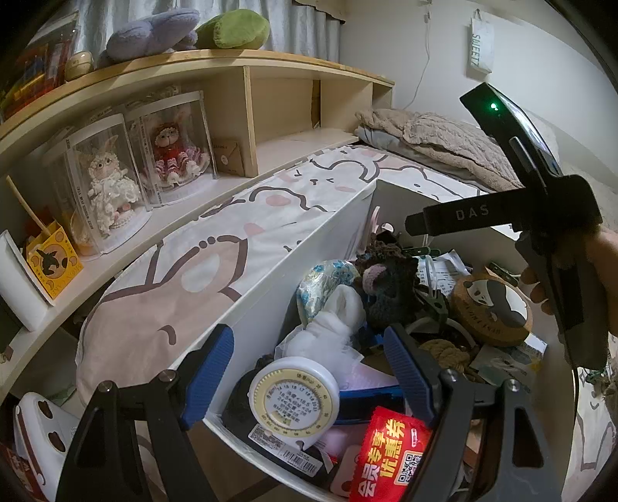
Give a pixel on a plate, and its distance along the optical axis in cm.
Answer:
Not in view
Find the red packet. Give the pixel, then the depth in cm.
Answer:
(390, 456), 9.7 cm
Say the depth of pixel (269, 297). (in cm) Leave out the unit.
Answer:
15.3
